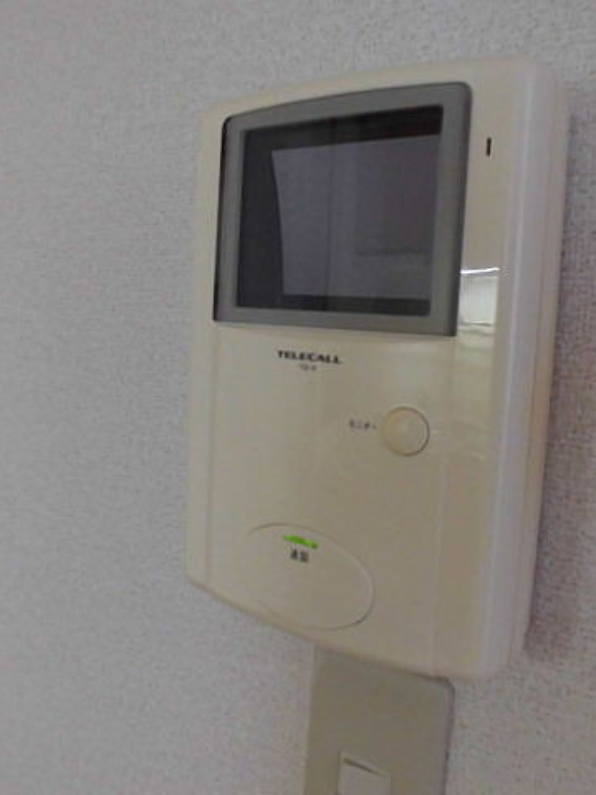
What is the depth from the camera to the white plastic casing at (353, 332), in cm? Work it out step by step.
Edges: (417, 68), (383, 664)
True size across the view ≈ 24.0 cm
Size in pixels = √((417 - 383)² + (664 - 68)²) = 597 px
Focal length ≈ 800 px
Distance = focal length × true size / size in pixels = 800 × 24.0 / 597 = 32.2 cm
